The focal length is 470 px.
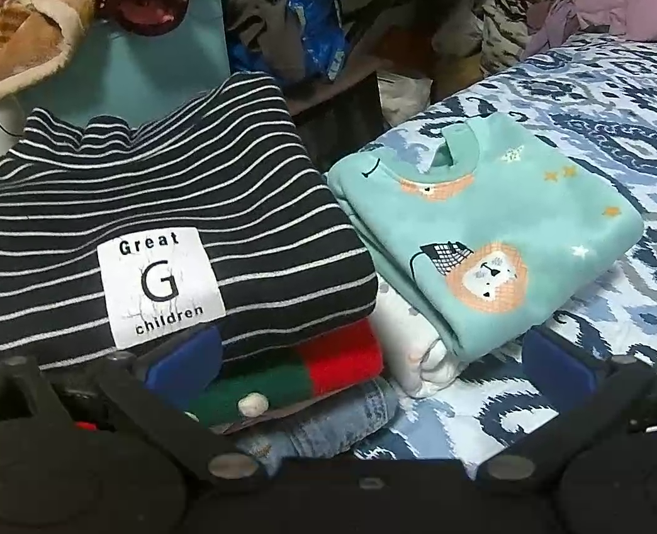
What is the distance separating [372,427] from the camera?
0.30 m

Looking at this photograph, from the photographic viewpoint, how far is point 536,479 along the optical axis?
0.06 metres

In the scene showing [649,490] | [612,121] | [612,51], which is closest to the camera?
[649,490]

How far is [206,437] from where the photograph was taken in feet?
0.23

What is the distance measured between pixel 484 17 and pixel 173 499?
56.14 inches

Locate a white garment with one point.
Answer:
(420, 350)

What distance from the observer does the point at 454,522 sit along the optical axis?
0.05m

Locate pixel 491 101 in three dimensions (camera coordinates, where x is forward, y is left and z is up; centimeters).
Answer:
(66.3, -25.0, 25.5)

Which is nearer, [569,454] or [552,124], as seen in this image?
[569,454]

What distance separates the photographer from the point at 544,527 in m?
0.05

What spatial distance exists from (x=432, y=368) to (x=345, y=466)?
0.26 meters

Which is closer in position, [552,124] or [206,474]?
[206,474]

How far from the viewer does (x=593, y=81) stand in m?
0.69

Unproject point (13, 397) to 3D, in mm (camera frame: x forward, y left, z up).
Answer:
(78, 65, -28)

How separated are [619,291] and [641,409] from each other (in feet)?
1.16

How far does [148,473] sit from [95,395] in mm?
31

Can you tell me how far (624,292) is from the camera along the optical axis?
360 mm

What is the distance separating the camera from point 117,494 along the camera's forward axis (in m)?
0.05
